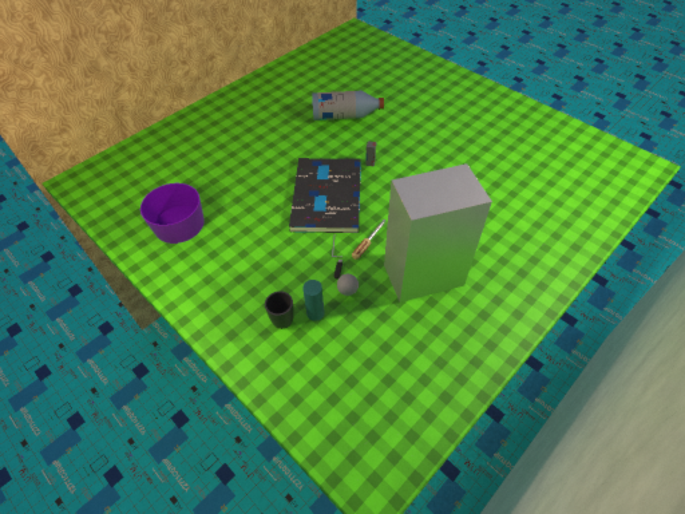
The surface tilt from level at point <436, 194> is 0°.
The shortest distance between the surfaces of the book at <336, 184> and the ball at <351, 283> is 13.0 cm.
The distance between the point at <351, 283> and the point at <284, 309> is 14.0 cm.
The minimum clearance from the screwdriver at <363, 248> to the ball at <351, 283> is 5.5 cm.
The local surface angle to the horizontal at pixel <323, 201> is 0°.
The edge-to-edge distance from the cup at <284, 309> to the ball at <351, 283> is 9.6 cm.
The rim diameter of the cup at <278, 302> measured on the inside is 4.5 cm.
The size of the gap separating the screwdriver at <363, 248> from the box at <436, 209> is 5.0 cm.
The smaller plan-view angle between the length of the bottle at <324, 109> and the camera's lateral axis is 3°.
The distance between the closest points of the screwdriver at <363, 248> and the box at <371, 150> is 18.3 cm.
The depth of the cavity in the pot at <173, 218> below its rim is 6.3 cm.
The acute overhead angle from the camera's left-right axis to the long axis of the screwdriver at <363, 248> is 56°.
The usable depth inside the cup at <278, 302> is 5.8 cm.
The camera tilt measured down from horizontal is 53°.
